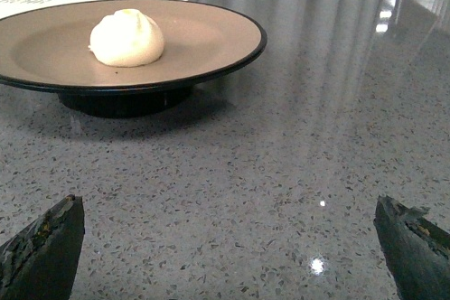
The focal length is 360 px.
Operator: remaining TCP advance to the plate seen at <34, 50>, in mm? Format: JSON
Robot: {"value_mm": 210}
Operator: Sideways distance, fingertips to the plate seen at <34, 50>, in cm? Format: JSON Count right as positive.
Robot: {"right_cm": -13.9}
